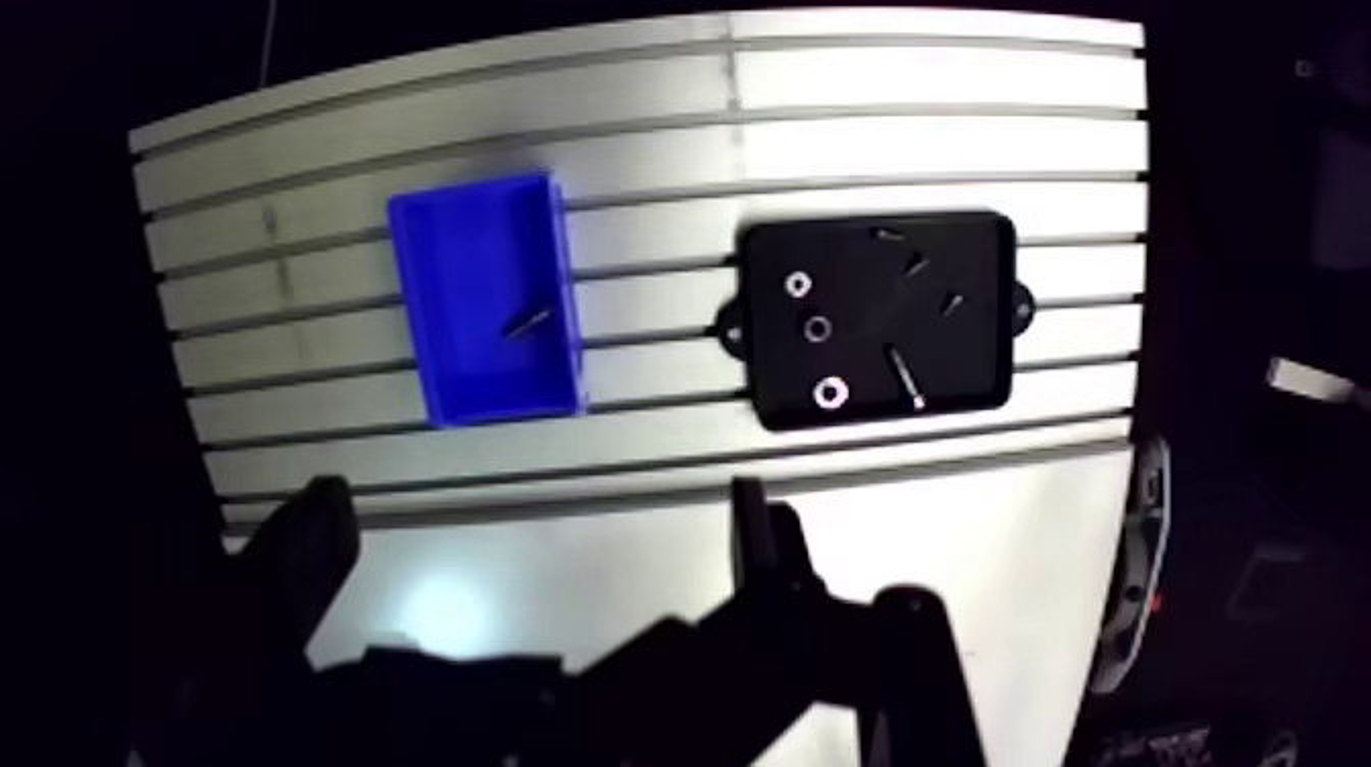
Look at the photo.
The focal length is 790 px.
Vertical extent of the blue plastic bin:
2.9 inches
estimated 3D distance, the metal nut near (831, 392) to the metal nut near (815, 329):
2.0 inches
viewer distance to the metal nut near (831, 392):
22.5 inches
